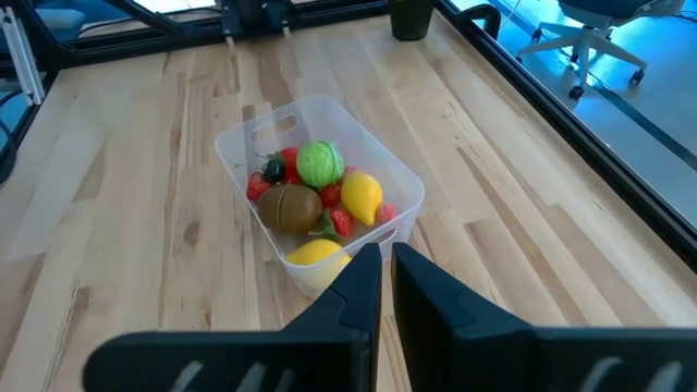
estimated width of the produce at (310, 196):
7 cm
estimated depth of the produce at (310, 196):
36 cm
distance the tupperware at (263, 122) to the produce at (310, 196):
10 cm
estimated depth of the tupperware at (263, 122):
39 cm
